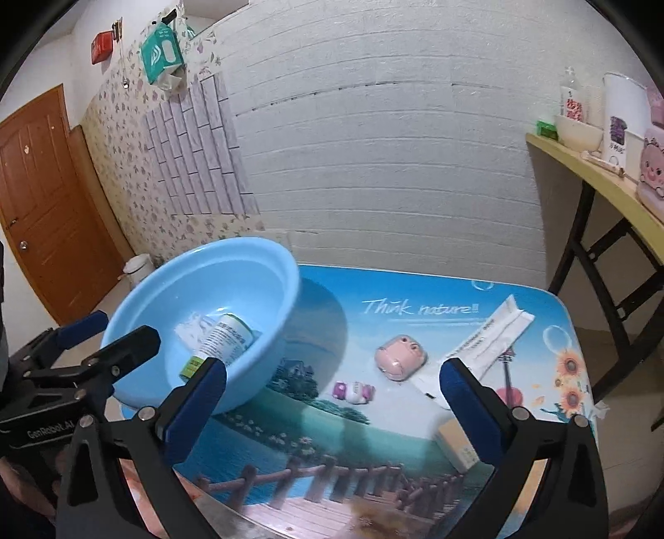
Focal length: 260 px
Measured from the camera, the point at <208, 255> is 333 mm away.
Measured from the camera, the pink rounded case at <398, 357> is 230 mm away.
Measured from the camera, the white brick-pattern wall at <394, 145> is 603 mm away.
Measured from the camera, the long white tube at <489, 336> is 245 mm away.
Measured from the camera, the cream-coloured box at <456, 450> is 152 mm away.
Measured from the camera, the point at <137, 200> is 1221 mm away.
